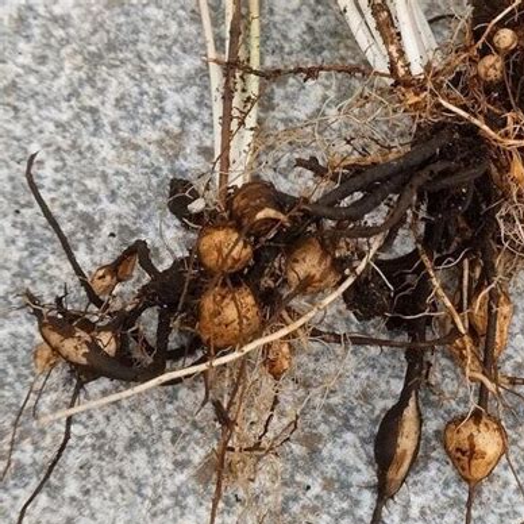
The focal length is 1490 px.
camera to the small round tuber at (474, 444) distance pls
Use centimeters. Roughly 32.5 cm
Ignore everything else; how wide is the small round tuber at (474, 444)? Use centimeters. Roughly 1.3 cm
